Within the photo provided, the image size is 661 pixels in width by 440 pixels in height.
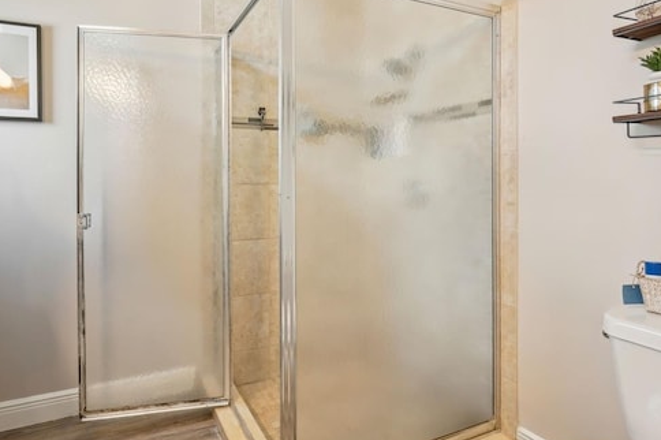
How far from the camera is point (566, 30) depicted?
1533 mm

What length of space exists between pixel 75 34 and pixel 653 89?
2.27 m

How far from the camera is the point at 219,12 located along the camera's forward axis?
2.13 m

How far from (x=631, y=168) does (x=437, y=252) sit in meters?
0.68

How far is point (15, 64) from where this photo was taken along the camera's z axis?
1764mm

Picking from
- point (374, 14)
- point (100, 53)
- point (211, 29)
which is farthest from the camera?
point (211, 29)

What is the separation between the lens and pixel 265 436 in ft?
5.69

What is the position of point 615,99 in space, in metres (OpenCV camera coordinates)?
(0.93, -0.40, 1.42)

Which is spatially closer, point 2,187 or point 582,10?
point 582,10

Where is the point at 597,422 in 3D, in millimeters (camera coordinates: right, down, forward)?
(904, 687, 1537)

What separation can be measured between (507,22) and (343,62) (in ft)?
2.59

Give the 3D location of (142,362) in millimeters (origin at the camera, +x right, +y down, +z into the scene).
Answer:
(-892, 672, 1975)

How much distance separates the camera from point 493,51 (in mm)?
1750

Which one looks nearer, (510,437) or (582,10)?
(582,10)

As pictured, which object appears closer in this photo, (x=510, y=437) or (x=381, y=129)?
(x=381, y=129)

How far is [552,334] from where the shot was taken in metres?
1.66

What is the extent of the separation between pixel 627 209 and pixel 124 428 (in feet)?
7.28

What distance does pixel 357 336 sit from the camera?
1.54 meters

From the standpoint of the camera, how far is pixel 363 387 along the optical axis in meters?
1.57

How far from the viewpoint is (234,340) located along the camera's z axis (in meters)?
2.17

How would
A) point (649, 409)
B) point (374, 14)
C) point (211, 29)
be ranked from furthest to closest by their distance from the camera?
point (211, 29)
point (374, 14)
point (649, 409)

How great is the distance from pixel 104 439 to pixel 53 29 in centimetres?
187

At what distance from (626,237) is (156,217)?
1.87 meters
